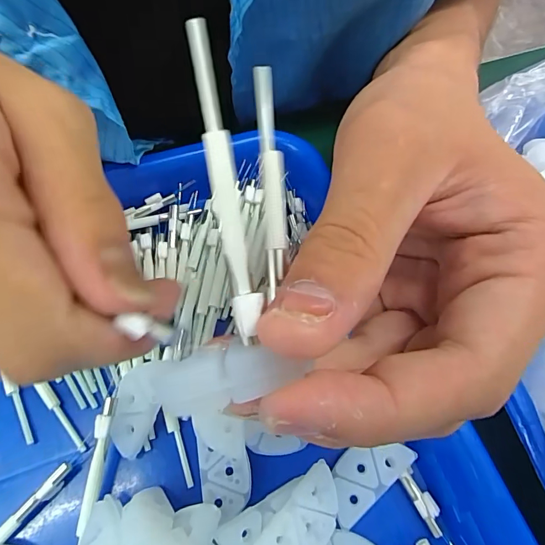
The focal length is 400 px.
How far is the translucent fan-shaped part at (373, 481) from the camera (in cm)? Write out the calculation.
Edges: (340, 526), (416, 453)
Actual size ~ 4.2 cm
Size in the image = sqrt((416 - 340)**2 + (526 - 453)**2) = 105 px
Distance from the camera = focal length * actual size / size in the image = 400 * 4.2 / 105 = 16.0 cm
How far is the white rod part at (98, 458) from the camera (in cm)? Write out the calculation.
Edges: (106, 397), (82, 534)
Actual size ~ 5.3 cm
Size in the image = sqrt((106 - 82)**2 + (534 - 397)**2) = 139 px
Distance from the camera = focal length * actual size / size in the image = 400 * 5.3 / 139 = 15.3 cm
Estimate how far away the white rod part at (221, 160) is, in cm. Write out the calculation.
Edges: (194, 18), (254, 340)
Actual size ~ 6.7 cm
Size in the image = sqrt((254 - 194)**2 + (340 - 18)**2) = 328 px
Distance from the camera = focal length * actual size / size in the image = 400 * 6.7 / 328 = 8.2 cm
